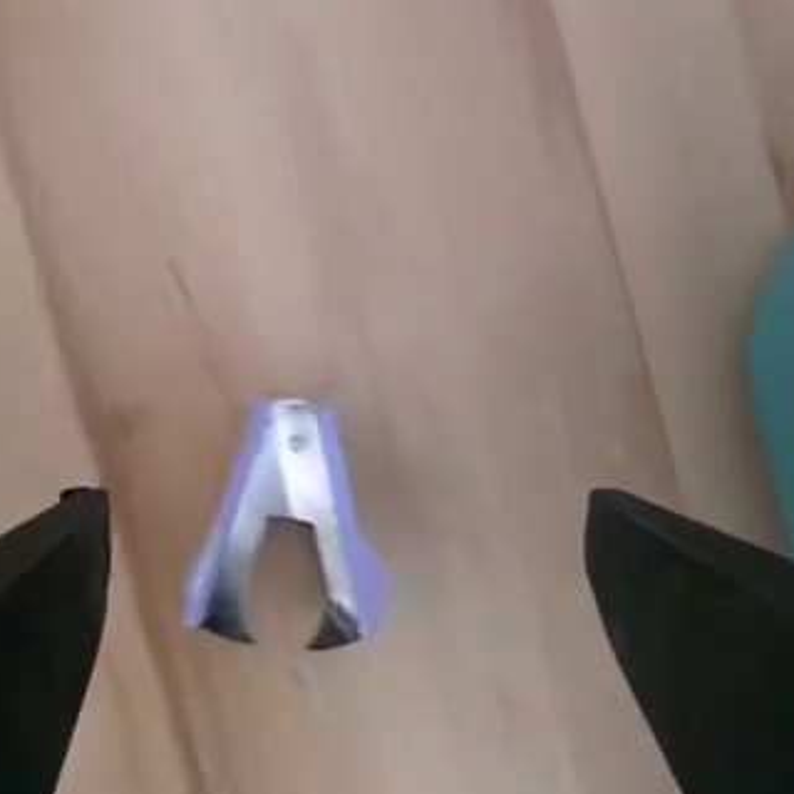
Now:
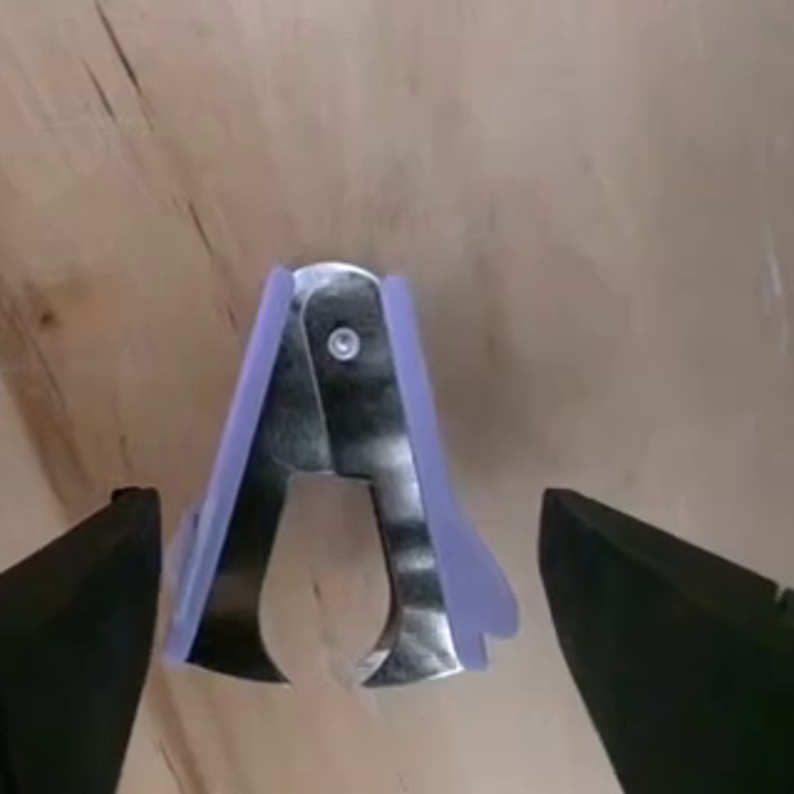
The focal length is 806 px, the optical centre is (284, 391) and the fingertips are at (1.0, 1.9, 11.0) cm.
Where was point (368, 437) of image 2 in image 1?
[310, 497]
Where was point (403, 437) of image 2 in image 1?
[330, 498]
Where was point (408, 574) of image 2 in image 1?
[333, 579]
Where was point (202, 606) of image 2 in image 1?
[209, 587]
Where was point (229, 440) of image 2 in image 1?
[228, 498]
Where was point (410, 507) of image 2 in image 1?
[334, 539]
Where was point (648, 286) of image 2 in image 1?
[484, 426]
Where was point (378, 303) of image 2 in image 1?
[316, 421]
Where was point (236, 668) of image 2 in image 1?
[224, 632]
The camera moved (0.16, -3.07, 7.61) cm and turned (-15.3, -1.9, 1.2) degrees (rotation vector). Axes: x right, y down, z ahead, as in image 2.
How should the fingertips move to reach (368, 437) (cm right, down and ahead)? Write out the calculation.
Match in image 1: (310, 497)
Lens distortion: small
Without the rotation = (310, 497) rotated by (15.3, 1.9, -1.2) degrees = (337, 280)
Parallax in y = 280 − 437 = -157 px
Pixels from centre = 280 − 391 = -111 px
Depth = (focal length × move down − pixels from centre × move ahead) ÷ parallax = (806 × (-3.07) − (-111) × 7.61) ÷ (-157) = (-2474.42 − (-844.71)) ÷ (-157) = -1629.71 ÷ (-157) = 10.4 cm
Right of the camera = (x − centre x) × depth ÷ focal length = (368 − 284) × 10.4 ÷ 806 = 1.1 cm
Down from the camera = (y − centre y) × depth ÷ focal length = (437 − 391) × 10.4 ÷ 806 = 0.6 cm
From the fingertips = (right, down, depth) − fingertips = (1.1, 0.6, 10.4) − (1.0, 1.9, 11.0) = (0.1, -1.3, -0.6) cm
Is that point where the fingertips would close? maybe
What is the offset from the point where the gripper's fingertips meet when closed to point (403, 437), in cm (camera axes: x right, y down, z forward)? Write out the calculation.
Match in image 1: (330, 498)
Lens distortion: small
Without the rotation = (330, 498) rotated by (15.3, 1.9, -1.2) degrees = (357, 280)
Parallax in y = 280 − 437 = -157 px
Pixels from centre = 280 − 391 = -111 px
Depth = (focal length × move down − pixels from centre × move ahead) ÷ parallax = (806 × (-3.07) − (-111) × 7.61) ÷ (-157) = (-2474.42 − (-844.71)) ÷ (-157) = -1629.71 ÷ (-157) = 10.4 cm
Right of the camera = (x − centre x) × depth ÷ focal length = (403 − 284) × 10.4 ÷ 806 = 1.5 cm
Down from the camera = (y − centre y) × depth ÷ focal length = (437 − 391) × 10.4 ÷ 806 = 0.6 cm
From the fingertips = (right, down, depth) − fingertips = (1.5, 0.6, 10.4) − (1.0, 1.9, 11.0) = (0.5, -1.3, -0.6) cm
Is that point where the fingertips would close? maybe
